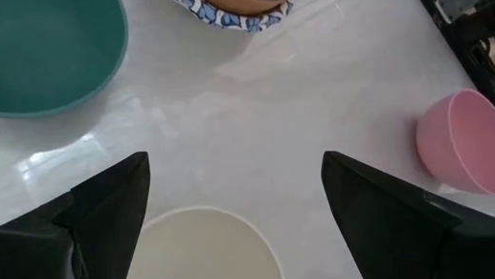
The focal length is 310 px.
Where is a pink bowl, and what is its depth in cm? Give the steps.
Position in the image: (463, 138)
Opposite edges: (463, 90), (463, 189)
Size in pixels = 189 - 90 = 99 px
Real size ≈ 15.0 cm
Depth = focal length * real size / size in pixels = 310 * 15.0 / 99 = 47.0 cm
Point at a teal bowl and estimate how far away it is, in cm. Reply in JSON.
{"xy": [14, 29], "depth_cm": 28.0}
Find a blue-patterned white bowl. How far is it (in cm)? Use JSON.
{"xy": [216, 17], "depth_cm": 33.0}
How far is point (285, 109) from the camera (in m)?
0.405
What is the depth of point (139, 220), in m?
0.095
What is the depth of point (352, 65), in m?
0.485
